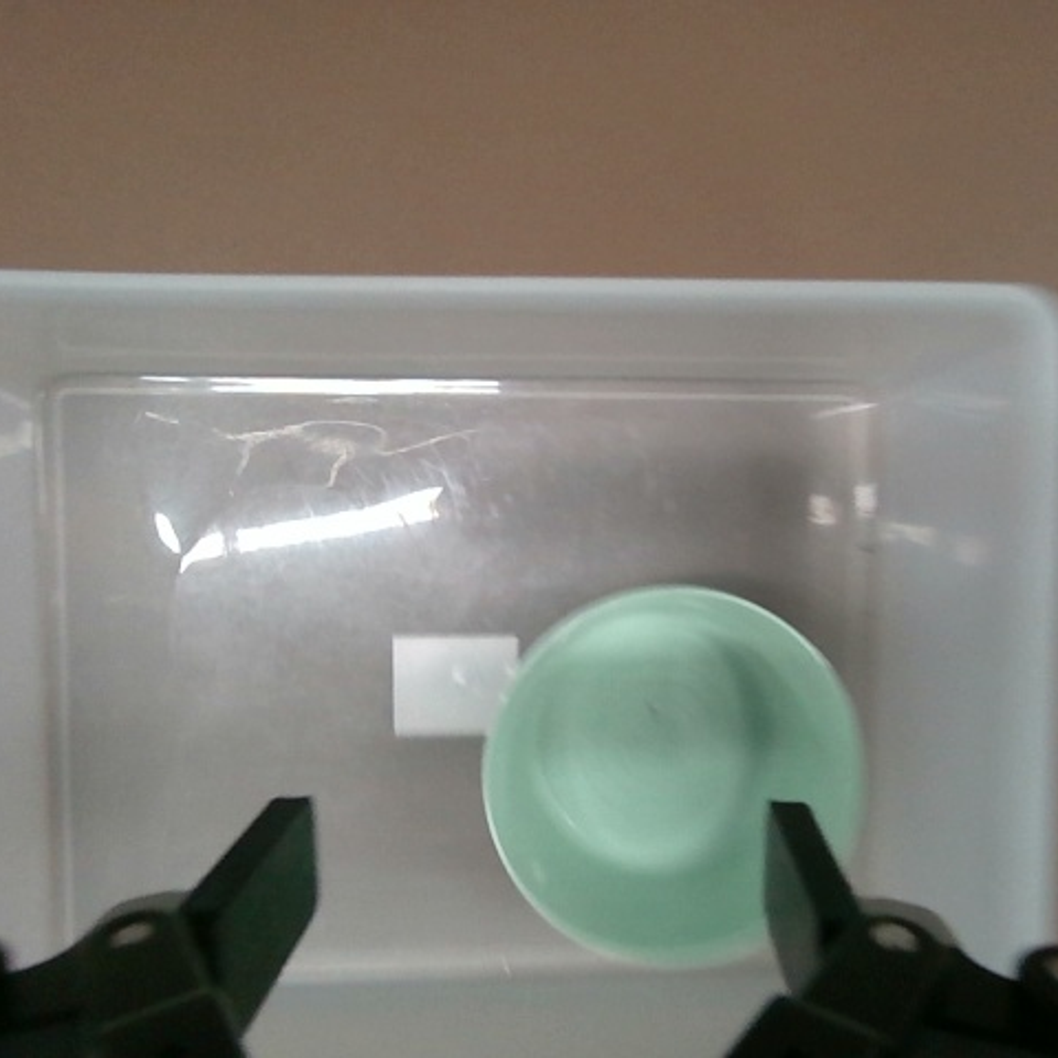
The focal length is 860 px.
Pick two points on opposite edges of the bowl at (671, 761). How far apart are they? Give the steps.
True size ≈ 12.2 cm
Opposite edges: (534, 909), (805, 638)
Size in the image = √((805 - 534)² + (909 - 638)²) = 383 px
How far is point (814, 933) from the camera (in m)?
0.117
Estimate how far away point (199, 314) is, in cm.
22.0
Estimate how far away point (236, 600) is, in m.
0.304
